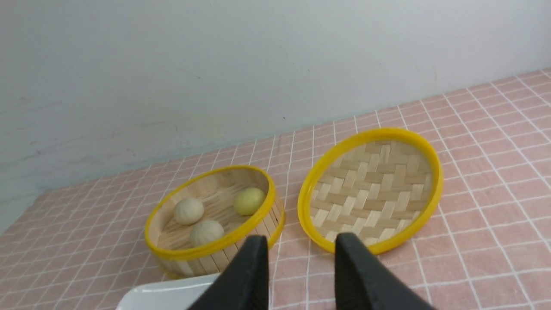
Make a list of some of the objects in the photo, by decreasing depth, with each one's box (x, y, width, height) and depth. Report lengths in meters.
1. round bamboo steamer basket: [145, 166, 140, 113], 0.663 m
2. light green bun: [233, 188, 33, 28], 0.631 m
3. woven bamboo steamer lid: [298, 128, 145, 126], 0.600 m

